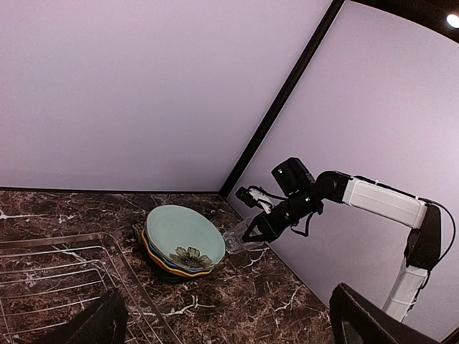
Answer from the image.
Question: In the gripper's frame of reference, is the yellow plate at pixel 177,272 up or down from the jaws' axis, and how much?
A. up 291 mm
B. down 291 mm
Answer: B.

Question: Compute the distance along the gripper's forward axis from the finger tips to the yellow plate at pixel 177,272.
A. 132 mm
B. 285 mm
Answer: B.

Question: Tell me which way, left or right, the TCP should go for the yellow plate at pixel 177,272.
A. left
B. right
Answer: A.

